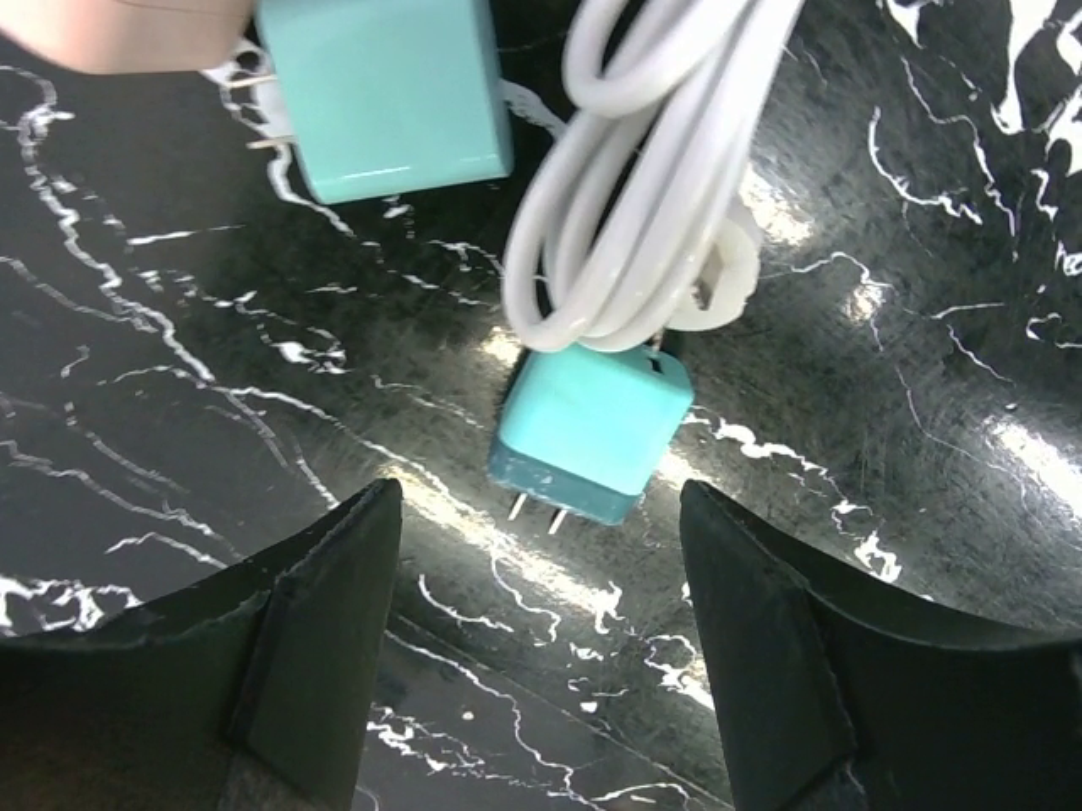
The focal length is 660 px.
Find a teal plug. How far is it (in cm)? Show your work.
Location: (592, 418)
Edges: (509, 396), (655, 468)
Span in the image = √((655 - 509)² + (468 - 396)²) = 163 px
Actual span ≈ 4.1 cm
Depth = focal length × actual span / span in the image = 660 × 4.1 / 163 = 16.6 cm
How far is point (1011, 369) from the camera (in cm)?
18.1
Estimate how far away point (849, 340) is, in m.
0.18
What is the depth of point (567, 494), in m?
0.17
